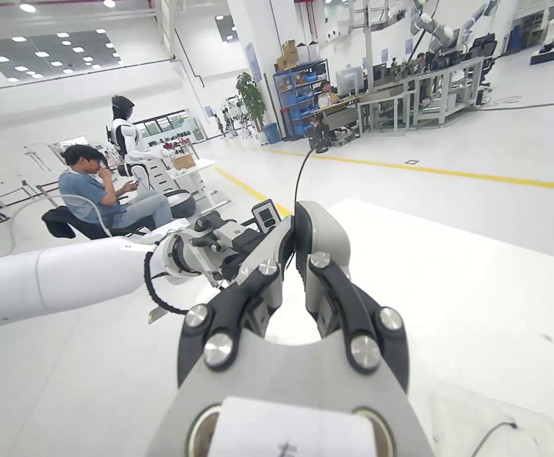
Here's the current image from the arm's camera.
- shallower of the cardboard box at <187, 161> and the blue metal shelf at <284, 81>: cardboard box
